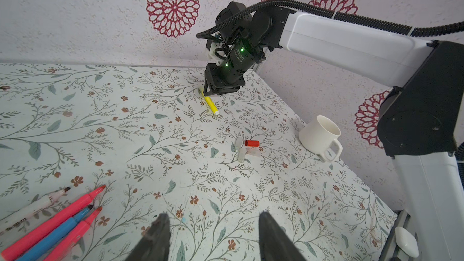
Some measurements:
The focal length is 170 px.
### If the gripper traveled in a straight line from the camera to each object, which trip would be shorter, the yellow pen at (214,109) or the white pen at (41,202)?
The white pen.

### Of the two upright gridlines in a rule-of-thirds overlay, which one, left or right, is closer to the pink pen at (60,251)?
Left.

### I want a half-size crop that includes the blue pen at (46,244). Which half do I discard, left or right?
Right.

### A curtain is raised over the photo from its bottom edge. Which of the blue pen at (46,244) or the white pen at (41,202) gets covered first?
The blue pen.

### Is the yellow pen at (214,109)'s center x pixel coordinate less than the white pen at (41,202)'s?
No.

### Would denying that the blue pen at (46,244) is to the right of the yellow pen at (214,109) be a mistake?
No.

